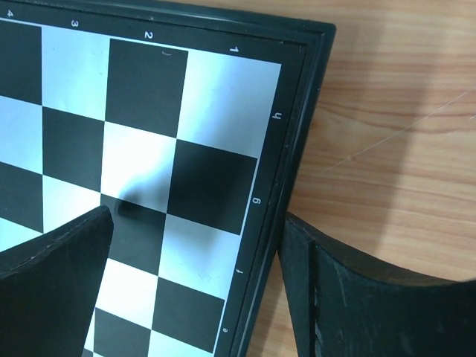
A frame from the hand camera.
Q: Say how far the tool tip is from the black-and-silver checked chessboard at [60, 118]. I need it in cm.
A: 8.3 cm
